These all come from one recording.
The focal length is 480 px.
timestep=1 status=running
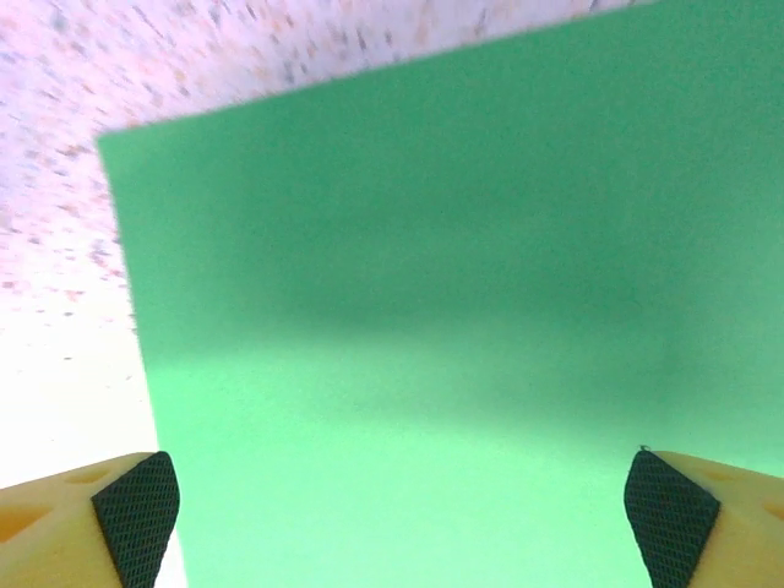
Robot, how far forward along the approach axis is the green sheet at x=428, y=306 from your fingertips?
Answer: 4.7 cm
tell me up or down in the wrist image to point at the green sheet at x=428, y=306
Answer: Up
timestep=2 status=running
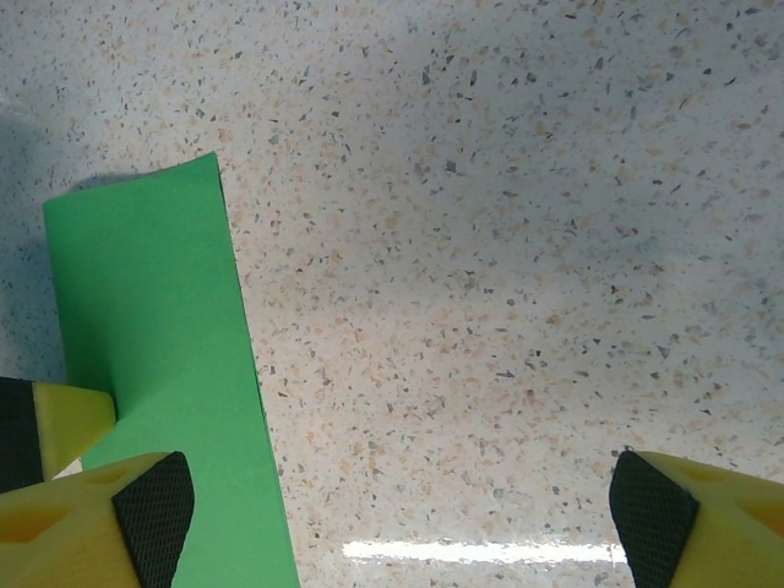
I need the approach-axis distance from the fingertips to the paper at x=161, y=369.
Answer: 10.6 cm
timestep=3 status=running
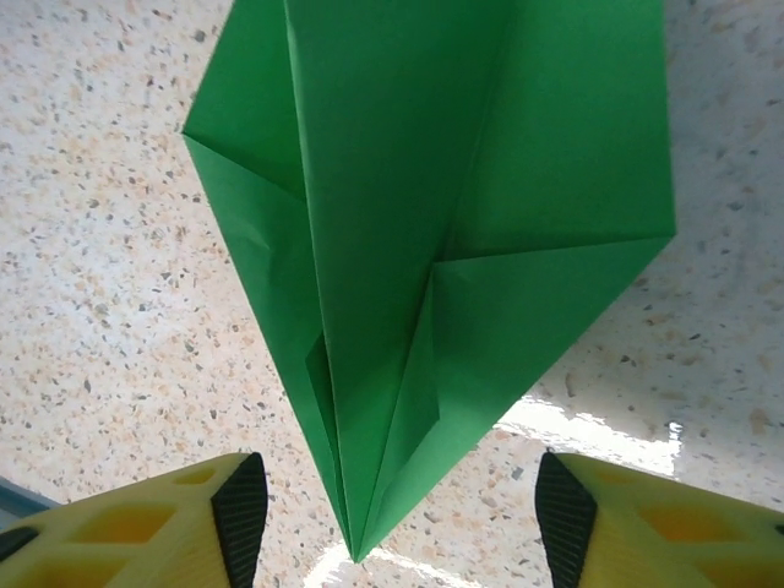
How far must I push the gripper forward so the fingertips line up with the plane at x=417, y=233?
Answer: 3.2 cm
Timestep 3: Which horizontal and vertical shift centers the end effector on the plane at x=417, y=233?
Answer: Right 0.4 cm and up 3.9 cm
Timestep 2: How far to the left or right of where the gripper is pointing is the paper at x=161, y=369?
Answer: Left 10.4 cm
